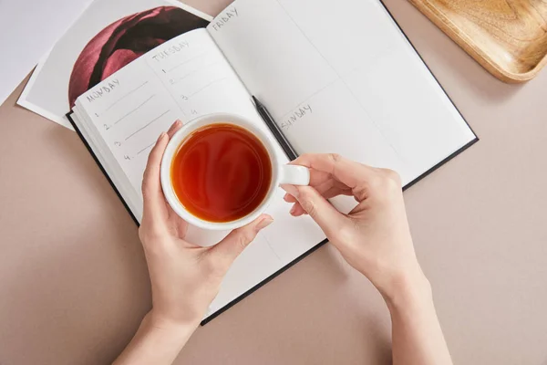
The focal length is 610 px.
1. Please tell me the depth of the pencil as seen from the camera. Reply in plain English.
The camera is 532 mm from the pencil.
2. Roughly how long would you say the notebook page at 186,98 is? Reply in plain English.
I'd put the notebook page at 186,98 at 220 mm.
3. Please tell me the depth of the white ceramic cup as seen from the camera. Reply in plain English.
Close to 448 mm.
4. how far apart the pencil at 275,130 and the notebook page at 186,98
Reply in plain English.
Just about 82 mm.
